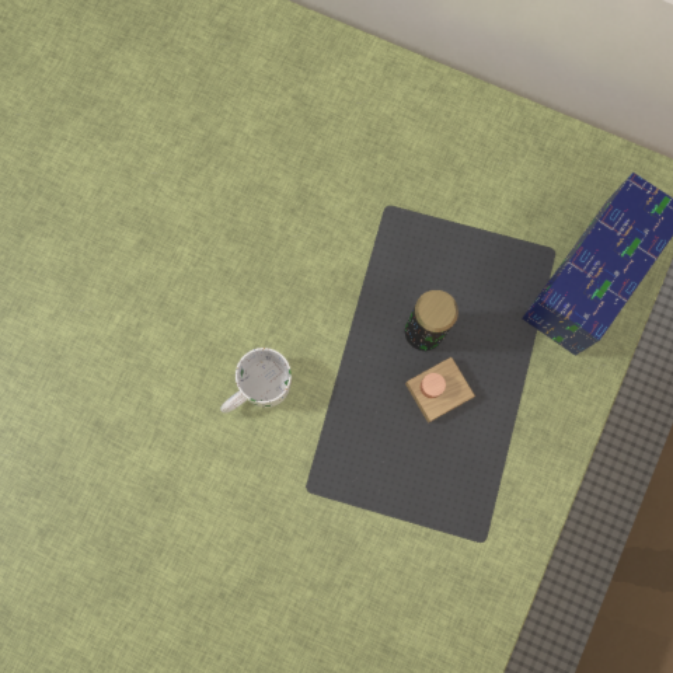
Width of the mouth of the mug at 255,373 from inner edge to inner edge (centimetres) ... 6.7
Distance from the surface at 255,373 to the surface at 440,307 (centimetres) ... 27.5
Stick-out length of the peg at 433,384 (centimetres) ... 2.5
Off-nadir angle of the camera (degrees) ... 12
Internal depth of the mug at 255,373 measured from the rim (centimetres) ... 6.7
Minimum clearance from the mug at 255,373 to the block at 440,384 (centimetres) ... 15.4
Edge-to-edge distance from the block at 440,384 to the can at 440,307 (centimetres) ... 2.3
